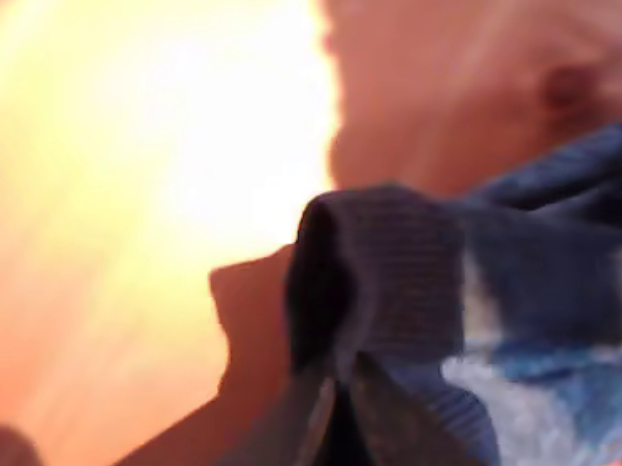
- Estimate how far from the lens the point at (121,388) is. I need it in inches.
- I'd estimate 6.5 inches.
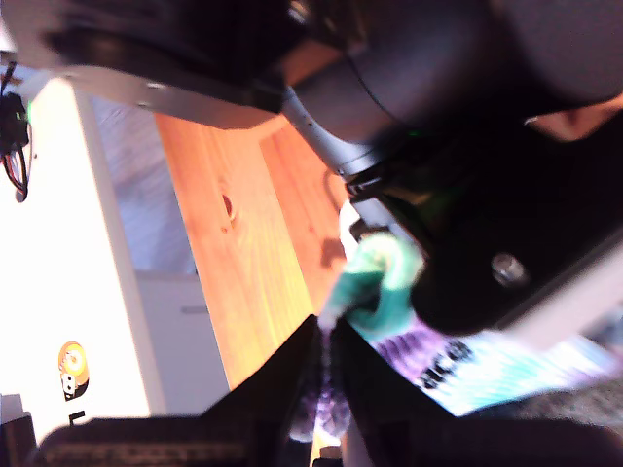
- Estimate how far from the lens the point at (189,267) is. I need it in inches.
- I'd estimate 14.2 inches.
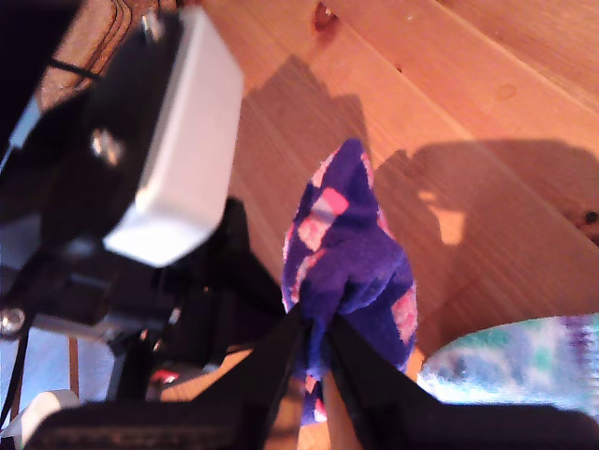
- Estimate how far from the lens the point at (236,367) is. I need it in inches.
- I'd estimate 3.6 inches.
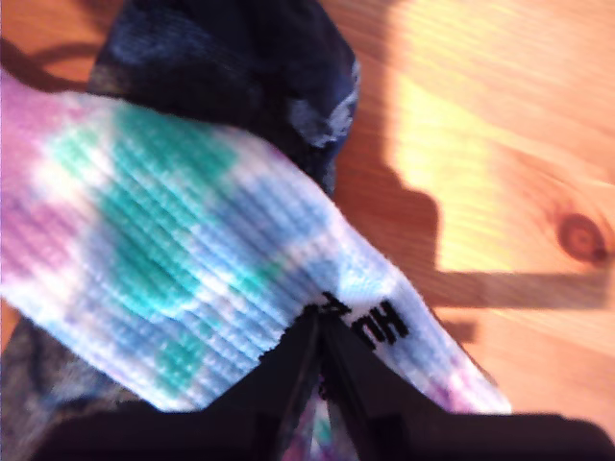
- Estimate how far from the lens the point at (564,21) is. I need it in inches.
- I'd estimate 4.4 inches.
